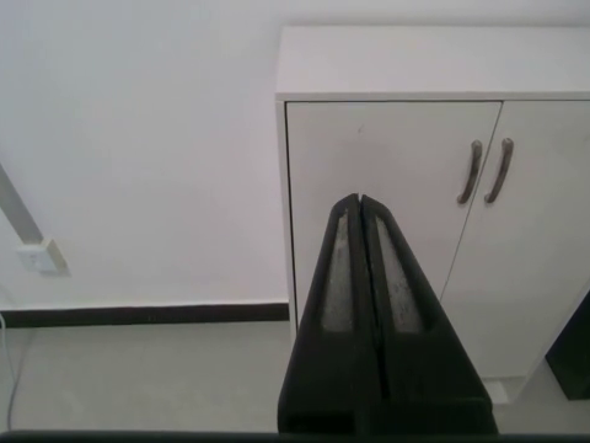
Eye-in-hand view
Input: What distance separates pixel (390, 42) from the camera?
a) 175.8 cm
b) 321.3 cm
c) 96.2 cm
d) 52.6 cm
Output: d
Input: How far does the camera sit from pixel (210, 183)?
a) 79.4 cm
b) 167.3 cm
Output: a
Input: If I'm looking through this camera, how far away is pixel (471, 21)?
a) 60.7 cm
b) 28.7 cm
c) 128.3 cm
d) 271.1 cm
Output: a
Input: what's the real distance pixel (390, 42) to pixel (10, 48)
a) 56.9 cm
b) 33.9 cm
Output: a
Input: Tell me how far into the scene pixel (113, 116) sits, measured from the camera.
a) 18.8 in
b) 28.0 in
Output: b
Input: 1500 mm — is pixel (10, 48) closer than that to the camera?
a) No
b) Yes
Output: b
